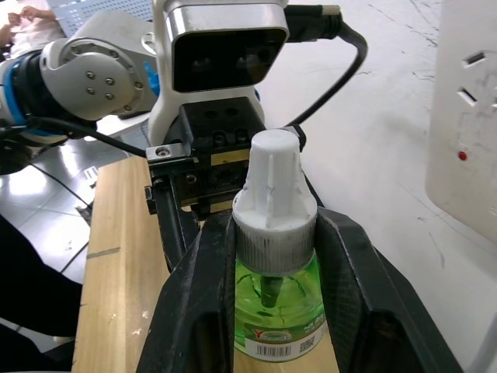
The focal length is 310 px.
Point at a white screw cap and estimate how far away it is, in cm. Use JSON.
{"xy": [275, 206], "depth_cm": 8.4}
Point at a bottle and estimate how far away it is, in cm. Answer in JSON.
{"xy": [280, 325], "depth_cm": 9.9}
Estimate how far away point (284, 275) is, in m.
0.09
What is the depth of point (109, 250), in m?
0.41
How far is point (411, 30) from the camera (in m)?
0.17
